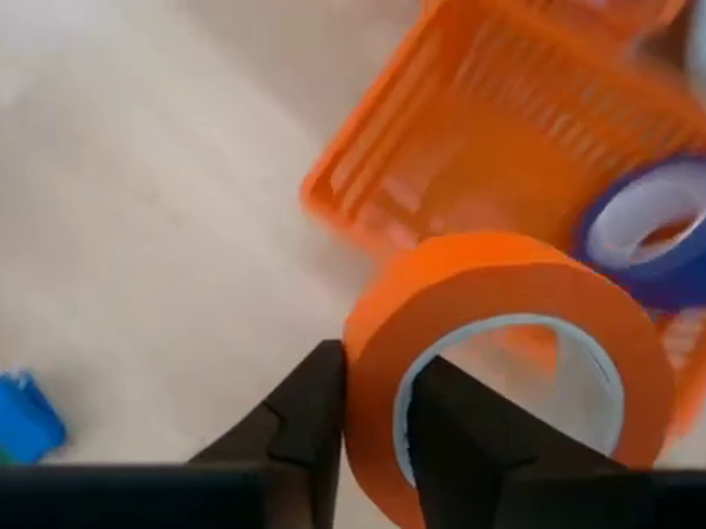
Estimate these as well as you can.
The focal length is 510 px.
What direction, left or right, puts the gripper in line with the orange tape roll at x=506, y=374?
The answer is right.
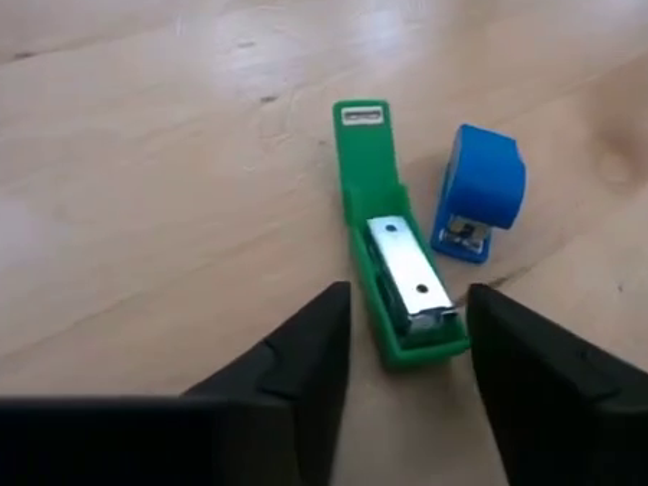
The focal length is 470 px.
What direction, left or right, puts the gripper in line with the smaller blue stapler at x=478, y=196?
The answer is right.
